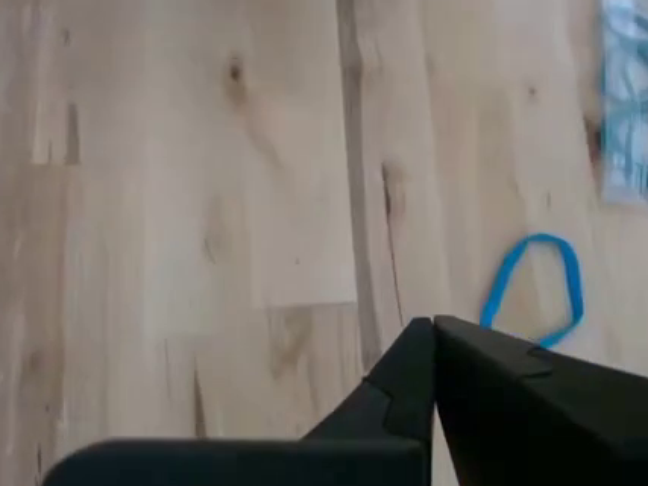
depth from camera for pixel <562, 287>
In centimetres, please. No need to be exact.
~23 centimetres
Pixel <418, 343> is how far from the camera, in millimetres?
~88 millimetres
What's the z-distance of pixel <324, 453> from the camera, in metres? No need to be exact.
~0.04 metres
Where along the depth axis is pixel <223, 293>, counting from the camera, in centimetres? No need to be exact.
~22 centimetres
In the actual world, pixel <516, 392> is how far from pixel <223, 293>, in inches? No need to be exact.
~7 inches
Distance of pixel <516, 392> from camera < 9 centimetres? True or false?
true
